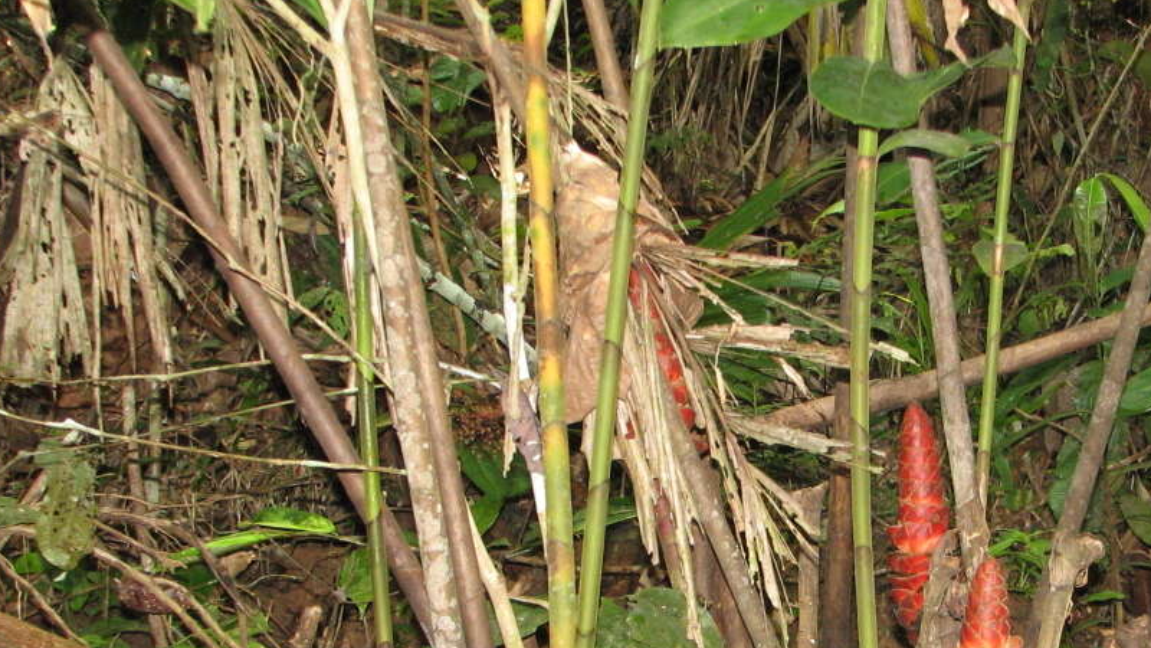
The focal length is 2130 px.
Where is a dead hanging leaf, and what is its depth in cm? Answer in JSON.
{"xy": [593, 267], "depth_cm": 139.3}
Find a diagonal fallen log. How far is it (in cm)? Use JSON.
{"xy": [1107, 324], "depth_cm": 169.4}
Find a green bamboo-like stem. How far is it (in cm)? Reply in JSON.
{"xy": [383, 630], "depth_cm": 147.1}
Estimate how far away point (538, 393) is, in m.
1.376
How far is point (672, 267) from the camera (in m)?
1.473
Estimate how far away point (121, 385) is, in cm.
211.9
